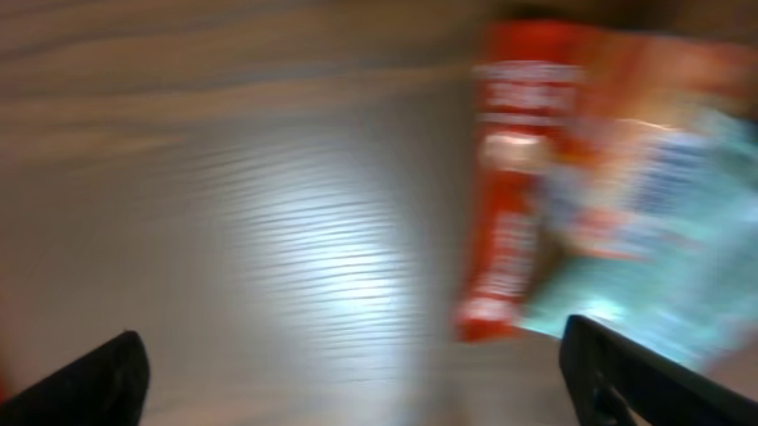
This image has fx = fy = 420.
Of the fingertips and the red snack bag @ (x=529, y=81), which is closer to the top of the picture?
the red snack bag @ (x=529, y=81)
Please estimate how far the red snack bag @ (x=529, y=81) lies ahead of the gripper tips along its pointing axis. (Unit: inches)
approx. 3.9 in
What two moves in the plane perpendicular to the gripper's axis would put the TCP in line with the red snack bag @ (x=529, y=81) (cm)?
7.3 cm right, 4.8 cm up
